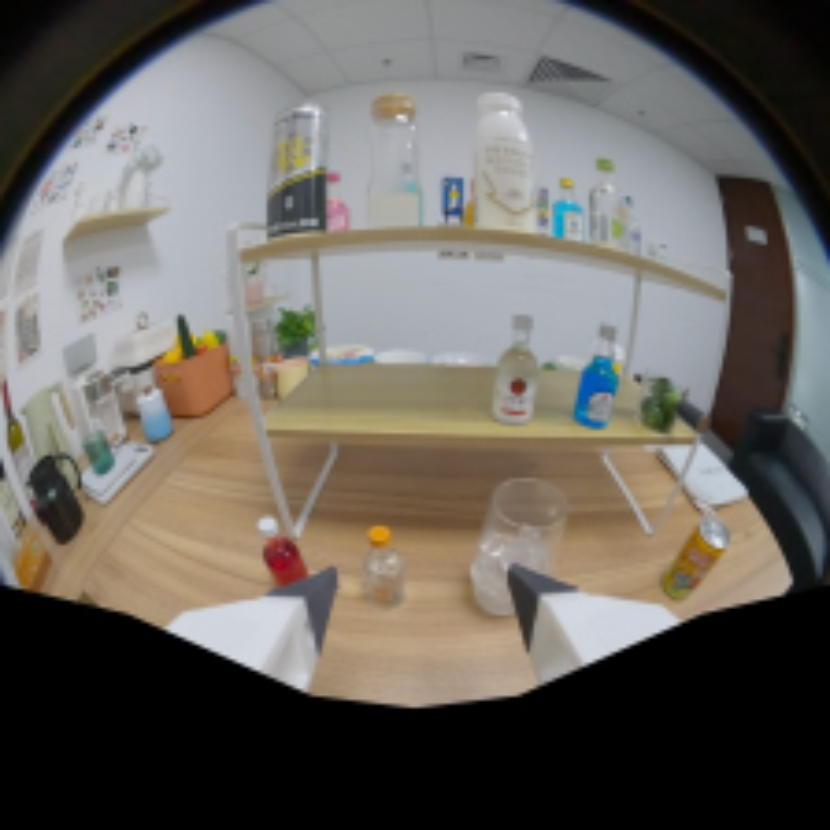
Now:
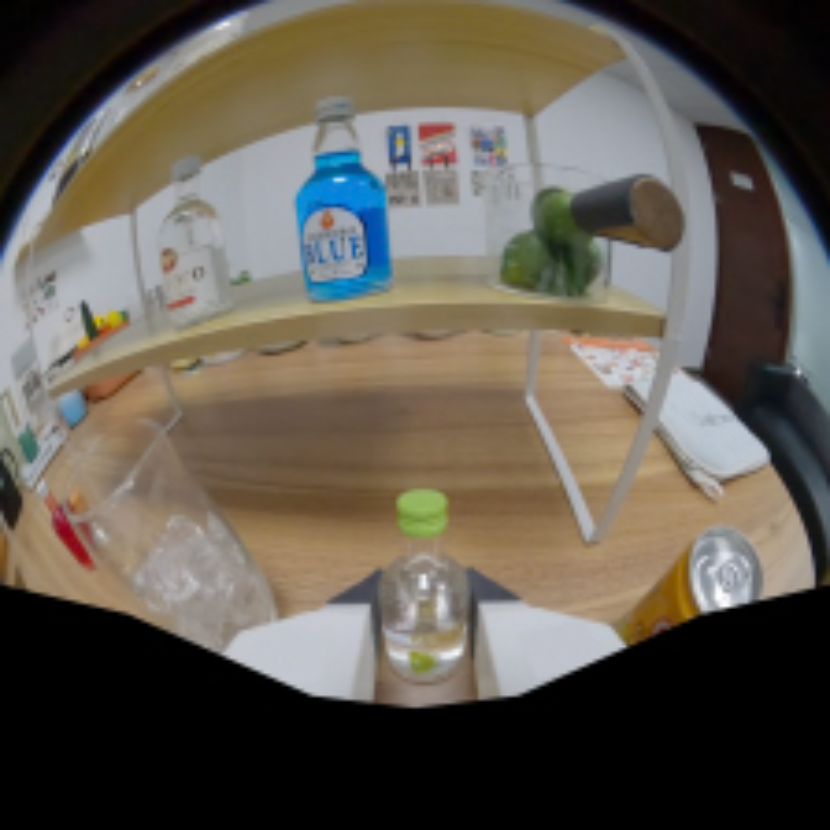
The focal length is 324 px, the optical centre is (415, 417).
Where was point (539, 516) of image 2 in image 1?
[625, 524]
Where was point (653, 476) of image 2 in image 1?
[675, 504]
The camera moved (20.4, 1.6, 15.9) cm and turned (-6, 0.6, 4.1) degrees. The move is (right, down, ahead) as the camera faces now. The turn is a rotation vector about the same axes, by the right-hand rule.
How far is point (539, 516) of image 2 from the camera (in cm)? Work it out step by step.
Match in image 1: (625, 524)
Lens distortion: too large to triangulate
Depth ≈ 21.7 cm
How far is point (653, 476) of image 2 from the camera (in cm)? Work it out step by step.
Match in image 1: (675, 504)
Lens distortion: too large to triangulate
Depth ≈ 23.2 cm
